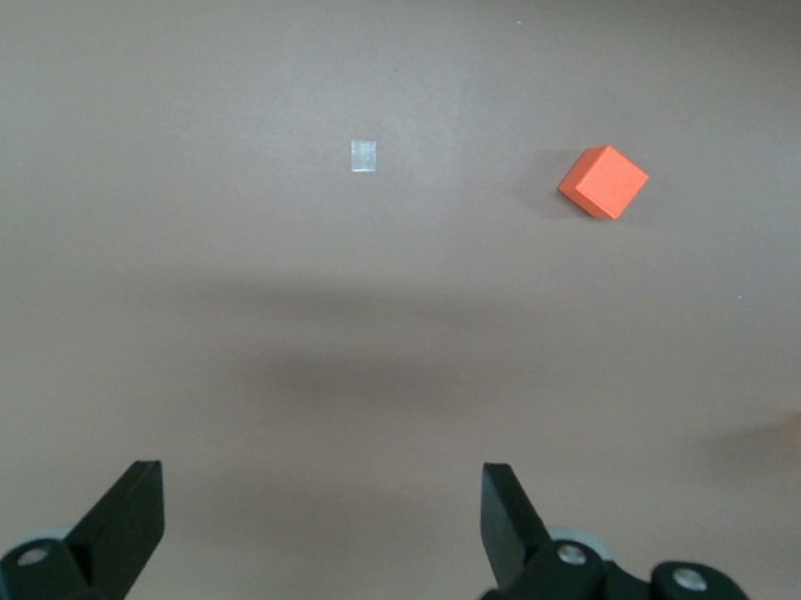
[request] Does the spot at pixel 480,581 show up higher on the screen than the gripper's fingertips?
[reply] No.
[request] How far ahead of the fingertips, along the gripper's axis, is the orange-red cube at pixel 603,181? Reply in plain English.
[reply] Along where the gripper points, the separation between its tips and the orange-red cube at pixel 603,181 is 340 mm.
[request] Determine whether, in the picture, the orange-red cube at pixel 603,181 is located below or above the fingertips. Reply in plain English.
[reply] The orange-red cube at pixel 603,181 appears above the fingertips in the picture.
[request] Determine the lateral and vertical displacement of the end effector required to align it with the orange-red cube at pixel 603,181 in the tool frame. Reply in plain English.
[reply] To center the orange-red cube at pixel 603,181 on the tool axis, the gripper moves 233 mm right and 114 mm up.
